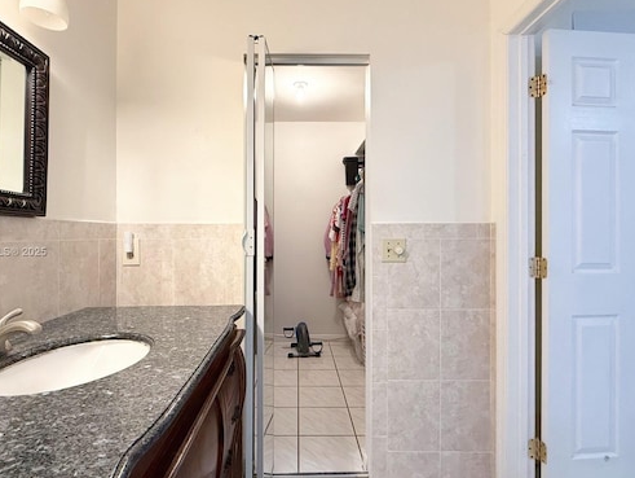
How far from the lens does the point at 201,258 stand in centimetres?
149

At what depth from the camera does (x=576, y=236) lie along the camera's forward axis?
1.44 meters

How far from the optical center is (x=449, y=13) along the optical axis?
1.61 meters

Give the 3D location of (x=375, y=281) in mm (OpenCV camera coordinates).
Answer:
(264, 204, 1529)

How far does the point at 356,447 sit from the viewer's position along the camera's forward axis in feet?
5.72

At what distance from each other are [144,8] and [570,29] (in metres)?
1.92

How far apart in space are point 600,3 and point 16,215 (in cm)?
254

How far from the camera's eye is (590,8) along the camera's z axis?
1.63 m

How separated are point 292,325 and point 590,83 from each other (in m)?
2.93

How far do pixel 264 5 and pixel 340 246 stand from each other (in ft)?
6.31

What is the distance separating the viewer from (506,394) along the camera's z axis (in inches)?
57.0

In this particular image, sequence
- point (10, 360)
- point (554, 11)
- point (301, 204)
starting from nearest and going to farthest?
point (10, 360), point (554, 11), point (301, 204)

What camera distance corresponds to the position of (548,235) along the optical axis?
143cm

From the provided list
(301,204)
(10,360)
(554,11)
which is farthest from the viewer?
(301,204)

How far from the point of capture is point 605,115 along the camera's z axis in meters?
1.47

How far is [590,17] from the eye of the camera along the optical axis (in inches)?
61.4

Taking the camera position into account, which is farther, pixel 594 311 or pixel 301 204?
pixel 301 204

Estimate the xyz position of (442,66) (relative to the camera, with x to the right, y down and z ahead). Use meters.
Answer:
(0.57, -0.80, 1.59)

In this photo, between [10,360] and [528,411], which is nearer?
[10,360]

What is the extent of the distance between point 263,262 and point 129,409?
80cm

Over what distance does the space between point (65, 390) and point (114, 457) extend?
0.93ft

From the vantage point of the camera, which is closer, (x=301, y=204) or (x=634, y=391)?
(x=634, y=391)

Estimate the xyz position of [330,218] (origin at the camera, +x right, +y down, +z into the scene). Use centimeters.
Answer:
(12, -21, 348)
